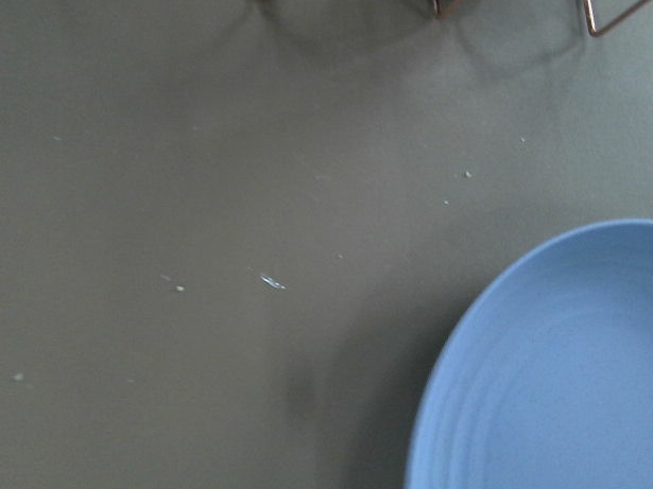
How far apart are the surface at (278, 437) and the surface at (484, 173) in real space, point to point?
That's roughly 138 mm.

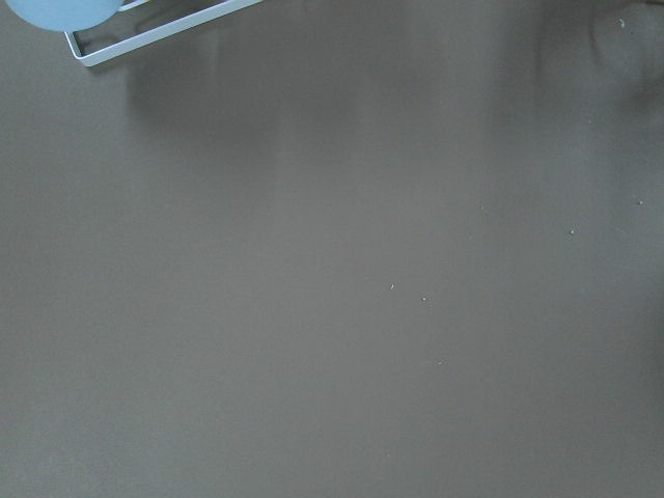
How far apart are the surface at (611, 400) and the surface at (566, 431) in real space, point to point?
That's roughly 43 mm.

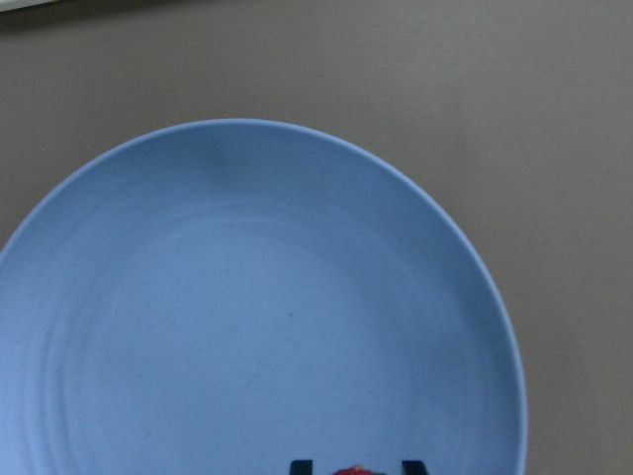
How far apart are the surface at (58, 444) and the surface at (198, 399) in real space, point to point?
That's roughly 62 mm.

